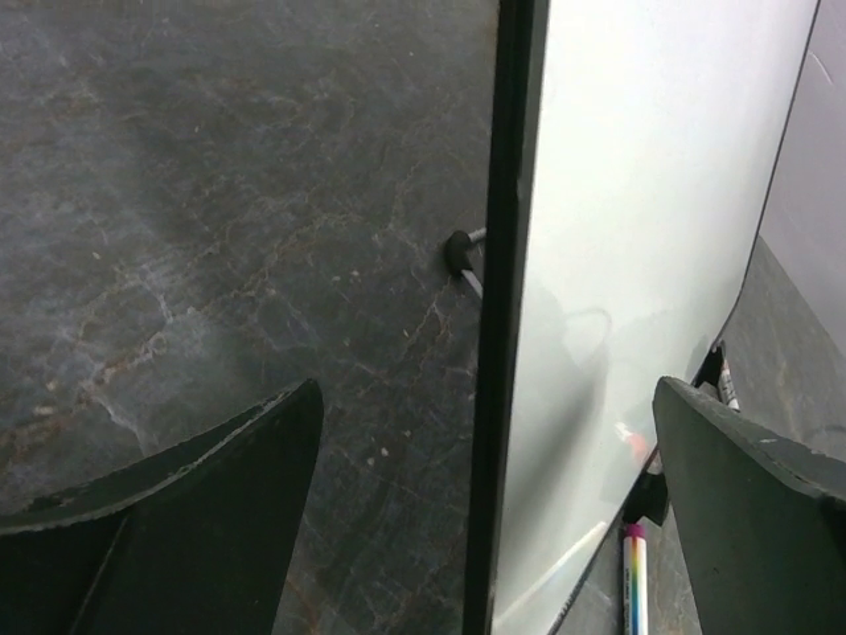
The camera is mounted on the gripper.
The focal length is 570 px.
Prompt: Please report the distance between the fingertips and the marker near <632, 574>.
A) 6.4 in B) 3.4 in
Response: A

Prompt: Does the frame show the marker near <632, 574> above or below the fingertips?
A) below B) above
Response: A

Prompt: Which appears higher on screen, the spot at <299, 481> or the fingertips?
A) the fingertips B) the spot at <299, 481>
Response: A

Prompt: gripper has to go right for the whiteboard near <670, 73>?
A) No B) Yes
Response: B

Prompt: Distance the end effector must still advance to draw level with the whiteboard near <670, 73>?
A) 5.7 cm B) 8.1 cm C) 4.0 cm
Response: A

